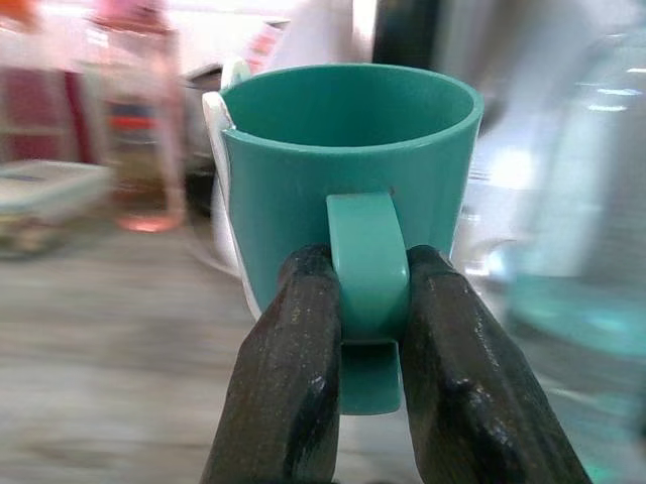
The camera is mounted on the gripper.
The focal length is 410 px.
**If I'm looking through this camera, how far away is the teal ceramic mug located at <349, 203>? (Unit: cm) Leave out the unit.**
8.9

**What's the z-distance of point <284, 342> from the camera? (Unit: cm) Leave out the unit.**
6.1

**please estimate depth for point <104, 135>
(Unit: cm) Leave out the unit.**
44.3

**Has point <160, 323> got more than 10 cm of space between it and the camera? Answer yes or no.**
Yes.

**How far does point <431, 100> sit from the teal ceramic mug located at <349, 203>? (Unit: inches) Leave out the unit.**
2.7

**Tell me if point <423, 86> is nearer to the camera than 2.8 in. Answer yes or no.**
No.

